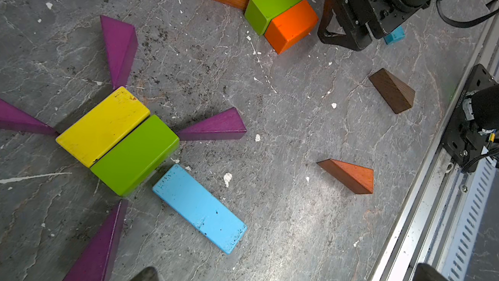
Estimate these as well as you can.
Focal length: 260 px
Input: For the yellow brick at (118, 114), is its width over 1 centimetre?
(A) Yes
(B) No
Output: (A)
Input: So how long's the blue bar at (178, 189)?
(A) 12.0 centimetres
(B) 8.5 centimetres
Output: (B)
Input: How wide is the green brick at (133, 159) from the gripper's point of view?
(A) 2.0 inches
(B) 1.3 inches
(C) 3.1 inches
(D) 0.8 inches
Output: (B)
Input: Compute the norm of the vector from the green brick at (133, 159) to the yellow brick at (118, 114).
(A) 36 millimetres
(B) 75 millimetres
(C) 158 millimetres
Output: (A)
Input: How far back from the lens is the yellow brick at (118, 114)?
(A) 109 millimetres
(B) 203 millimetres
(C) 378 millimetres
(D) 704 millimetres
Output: (B)
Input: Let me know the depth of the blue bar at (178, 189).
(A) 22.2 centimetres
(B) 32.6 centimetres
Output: (A)
